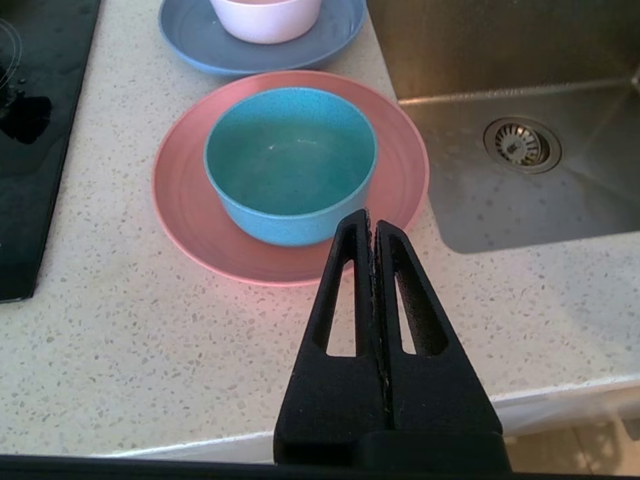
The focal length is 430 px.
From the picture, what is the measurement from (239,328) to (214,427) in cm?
6.1

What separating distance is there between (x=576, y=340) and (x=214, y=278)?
244 millimetres

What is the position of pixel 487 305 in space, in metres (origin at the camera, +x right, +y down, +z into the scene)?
(0.112, 0.044, 0.288)

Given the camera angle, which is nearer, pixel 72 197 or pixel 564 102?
pixel 72 197

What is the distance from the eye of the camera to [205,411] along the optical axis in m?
0.257

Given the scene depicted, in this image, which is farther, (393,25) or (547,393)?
(393,25)

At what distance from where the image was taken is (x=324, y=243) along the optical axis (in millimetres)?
300

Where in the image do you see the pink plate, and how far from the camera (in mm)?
(191, 207), 313 mm

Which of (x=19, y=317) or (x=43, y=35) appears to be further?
(x=43, y=35)

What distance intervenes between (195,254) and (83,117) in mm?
199

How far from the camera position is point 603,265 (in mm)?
302

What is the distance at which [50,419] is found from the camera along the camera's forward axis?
256 millimetres

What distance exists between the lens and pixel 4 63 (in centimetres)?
42.1

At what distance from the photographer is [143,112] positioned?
384mm

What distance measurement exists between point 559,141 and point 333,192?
511 mm

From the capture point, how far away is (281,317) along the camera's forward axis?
0.944ft

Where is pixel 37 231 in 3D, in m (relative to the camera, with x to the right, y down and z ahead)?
(-0.208, -0.006, 0.321)

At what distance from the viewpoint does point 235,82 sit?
366 millimetres
